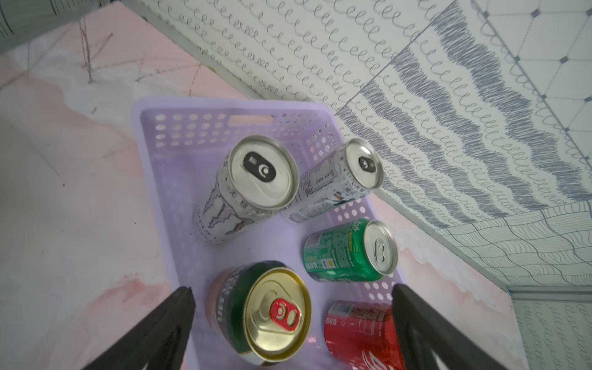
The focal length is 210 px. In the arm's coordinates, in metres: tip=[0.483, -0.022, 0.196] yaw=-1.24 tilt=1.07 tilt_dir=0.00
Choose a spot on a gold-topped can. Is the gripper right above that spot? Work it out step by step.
Gold-topped can: pixel (257, 301)
Where the gripper would land: (246, 300)
Error right in the picture ≈ 0.007 m
Error up in the picture ≈ 0.000 m
Picture right, in the arm's axes = (cos(yaw), sin(yaw)) = (cos(-1.24), sin(-1.24)) = (0.325, -0.946)
Picture up, in the arm's axes = (-sin(yaw), cos(yaw)) = (0.946, 0.325)
Move = error right × picture right + error up × picture up = 0.007 × (0.325, -0.946) + 0.000 × (0.946, 0.325) = (0.002, -0.007) m
Goal = tip + move = (0.483, -0.022) + (0.002, -0.007) = (0.485, -0.029) m
Length of the move = √(0.002² + (-0.007)²) = 0.007 m
Lined up (within 0.02 m)? 0.007 < 0.02, so yes
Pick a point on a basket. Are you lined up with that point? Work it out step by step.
Basket: pixel (188, 130)
Where the gripper would land: (246, 300)
Error right in the picture ≈ -0.065 m
Error up in the picture ≈ 0.159 m
Picture right, in the arm's axes = (cos(yaw), sin(yaw)) = (cos(-1.24), sin(-1.24)) = (0.325, -0.946)
Picture up, in the arm's axes = (-sin(yaw), cos(yaw)) = (0.946, 0.325)
Move = error right × picture right + error up × picture up = -0.065 × (0.325, -0.946) + 0.159 × (0.946, 0.325) = (0.129, 0.113) m
Goal = tip + move = (0.483, -0.022) + (0.129, 0.113) = (0.612, 0.091) m
Length of the move = √(0.129² + 0.113²) = 0.171 m
Lined up (within 0.02 m)? 0.171 ≥ 0.02, so no
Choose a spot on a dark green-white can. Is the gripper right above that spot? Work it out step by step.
Dark green-white can: pixel (350, 252)
Where the gripper would land: (246, 300)
Error right in the picture ≈ 0.115 m
Error up in the picture ≈ 0.043 m
Picture right, in the arm's axes = (cos(yaw), sin(yaw)) = (cos(-1.24), sin(-1.24)) = (0.325, -0.946)
Picture up, in the arm's axes = (-sin(yaw), cos(yaw)) = (0.946, 0.325)
Move = error right × picture right + error up × picture up = 0.115 × (0.325, -0.946) + 0.043 × (0.946, 0.325) = (0.078, -0.095) m
Goal = tip + move = (0.483, -0.022) + (0.078, -0.095) = (0.561, -0.117) m
Length of the move = √(0.078² + (-0.095)²) = 0.123 m
Lined up (within 0.02 m)? 0.123 ≥ 0.02, so no
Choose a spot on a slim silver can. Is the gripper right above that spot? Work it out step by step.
Slim silver can: pixel (348, 174)
Where the gripper would land: (246, 300)
Error right in the picture ≈ 0.079 m
Error up in the picture ≈ 0.100 m
Picture right, in the arm's axes = (cos(yaw), sin(yaw)) = (cos(-1.24), sin(-1.24)) = (0.325, -0.946)
Picture up, in the arm's axes = (-sin(yaw), cos(yaw)) = (0.946, 0.325)
Move = error right × picture right + error up × picture up = 0.079 × (0.325, -0.946) + 0.100 × (0.946, 0.325) = (0.120, -0.042) m
Goal = tip + move = (0.483, -0.022) + (0.120, -0.042) = (0.603, -0.064) m
Length of the move = √(0.120² + (-0.042)²) = 0.127 m
Lined up (within 0.02 m)? 0.127 ≥ 0.02, so no
